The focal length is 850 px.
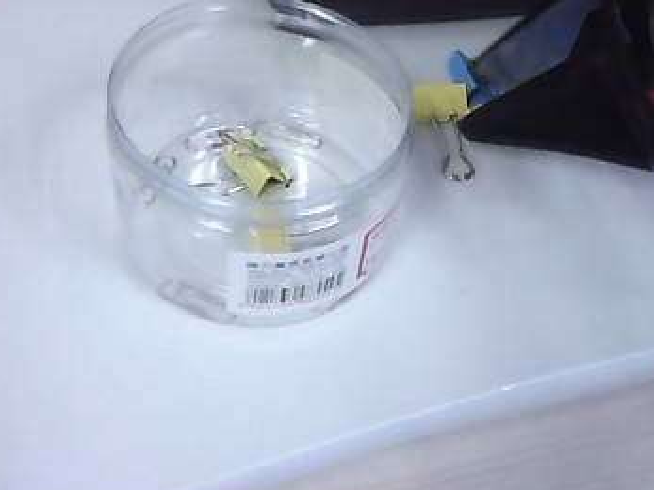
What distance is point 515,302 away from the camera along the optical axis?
322 mm

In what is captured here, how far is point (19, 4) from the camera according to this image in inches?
15.51

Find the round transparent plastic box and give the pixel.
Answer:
(261, 187)

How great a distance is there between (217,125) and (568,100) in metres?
0.146

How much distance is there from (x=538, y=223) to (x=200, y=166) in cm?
13.8

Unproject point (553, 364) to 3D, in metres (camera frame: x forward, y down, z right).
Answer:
(0.308, 0.044, 0.083)

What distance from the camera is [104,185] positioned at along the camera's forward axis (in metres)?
0.339

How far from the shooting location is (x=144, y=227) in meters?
0.287

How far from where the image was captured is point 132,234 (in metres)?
0.300

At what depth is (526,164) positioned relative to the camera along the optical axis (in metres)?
0.365

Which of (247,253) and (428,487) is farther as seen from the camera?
(428,487)

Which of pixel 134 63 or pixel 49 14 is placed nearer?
pixel 134 63

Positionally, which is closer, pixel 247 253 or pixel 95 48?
pixel 247 253

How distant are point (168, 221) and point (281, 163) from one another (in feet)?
0.286

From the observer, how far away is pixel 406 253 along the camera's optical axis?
33.2cm

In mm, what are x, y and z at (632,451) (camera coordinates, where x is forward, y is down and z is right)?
(352, 88, 129)

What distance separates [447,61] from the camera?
400mm

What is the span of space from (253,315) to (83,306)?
5.8 centimetres
